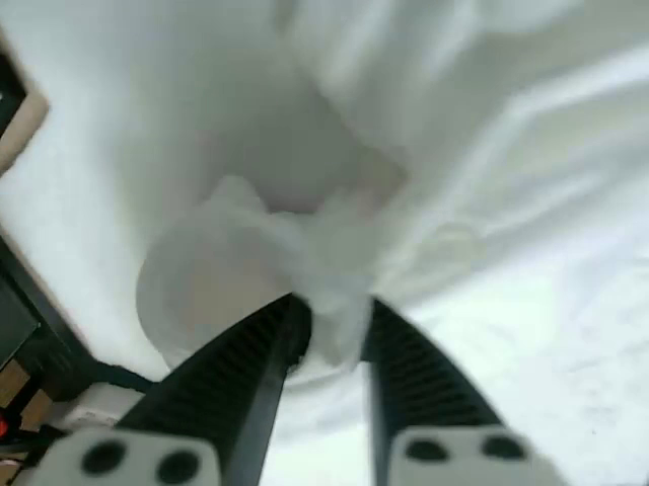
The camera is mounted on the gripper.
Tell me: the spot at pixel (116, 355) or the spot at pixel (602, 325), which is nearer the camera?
the spot at pixel (602, 325)

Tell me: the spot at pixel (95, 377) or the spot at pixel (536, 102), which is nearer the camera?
the spot at pixel (536, 102)

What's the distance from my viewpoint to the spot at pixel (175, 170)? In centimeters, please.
16.2 cm

